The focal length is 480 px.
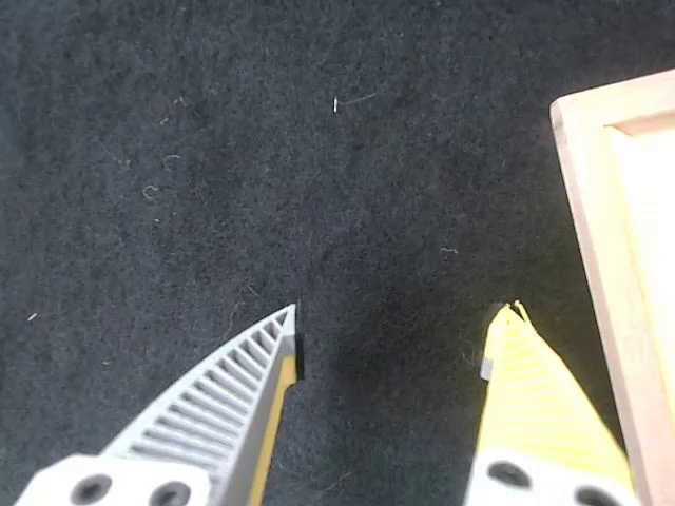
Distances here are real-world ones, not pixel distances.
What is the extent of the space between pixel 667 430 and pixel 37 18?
0.721ft

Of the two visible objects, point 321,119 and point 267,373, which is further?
point 321,119

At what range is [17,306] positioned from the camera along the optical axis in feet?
0.51

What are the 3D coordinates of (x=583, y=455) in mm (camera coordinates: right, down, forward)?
(45, 37, 84)

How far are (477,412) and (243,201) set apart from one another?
91 millimetres

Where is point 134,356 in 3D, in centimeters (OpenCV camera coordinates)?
(-5.9, 3.4, 14.9)

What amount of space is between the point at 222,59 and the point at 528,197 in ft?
0.33

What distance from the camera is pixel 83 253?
15.1 centimetres

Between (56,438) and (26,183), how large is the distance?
8.1cm

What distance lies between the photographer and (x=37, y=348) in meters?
0.15

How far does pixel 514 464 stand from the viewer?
0.08 metres

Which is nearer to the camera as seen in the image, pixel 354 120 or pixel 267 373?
pixel 267 373

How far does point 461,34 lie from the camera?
0.14 m

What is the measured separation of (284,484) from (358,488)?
2.2 centimetres

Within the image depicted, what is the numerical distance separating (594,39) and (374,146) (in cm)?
6.7

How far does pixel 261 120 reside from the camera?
145 millimetres

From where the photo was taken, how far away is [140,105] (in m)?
0.15

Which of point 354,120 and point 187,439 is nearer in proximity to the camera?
point 187,439

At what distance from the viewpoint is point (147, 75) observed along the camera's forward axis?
14.9 cm

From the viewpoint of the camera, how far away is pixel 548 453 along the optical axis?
3.35 inches

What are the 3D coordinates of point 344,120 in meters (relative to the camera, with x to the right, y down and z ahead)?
(0.005, -0.037, 0.142)
